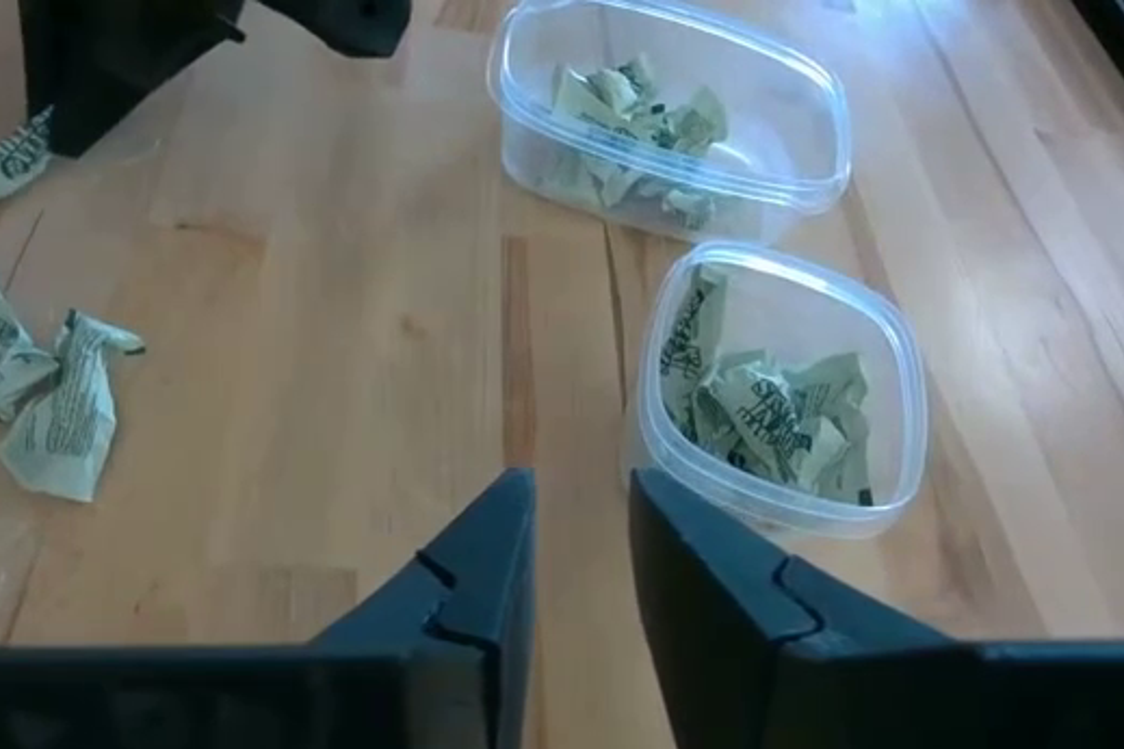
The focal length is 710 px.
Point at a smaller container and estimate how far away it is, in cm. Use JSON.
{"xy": [802, 312], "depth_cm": 22.9}
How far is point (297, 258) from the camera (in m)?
0.259
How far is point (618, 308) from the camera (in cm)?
27.6
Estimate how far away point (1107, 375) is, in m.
0.310
